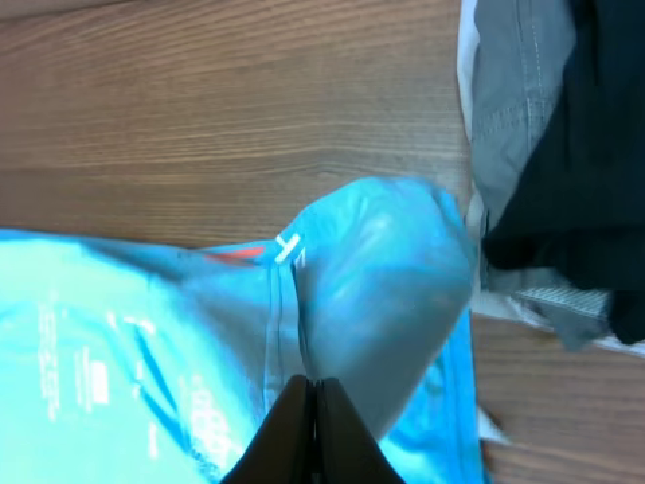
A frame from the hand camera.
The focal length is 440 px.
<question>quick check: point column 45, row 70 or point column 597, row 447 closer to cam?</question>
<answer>point column 597, row 447</answer>
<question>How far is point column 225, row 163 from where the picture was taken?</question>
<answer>39.0cm</answer>
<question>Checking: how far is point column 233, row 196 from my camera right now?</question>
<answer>38.8cm</answer>
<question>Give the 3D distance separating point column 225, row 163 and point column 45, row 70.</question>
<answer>24.2cm</answer>
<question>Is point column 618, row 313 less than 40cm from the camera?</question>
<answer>yes</answer>
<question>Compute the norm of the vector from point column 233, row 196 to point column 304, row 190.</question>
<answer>6.7cm</answer>
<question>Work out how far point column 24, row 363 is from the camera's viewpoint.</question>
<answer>45.2cm</answer>
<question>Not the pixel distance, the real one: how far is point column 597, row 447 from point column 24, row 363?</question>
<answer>52.9cm</answer>
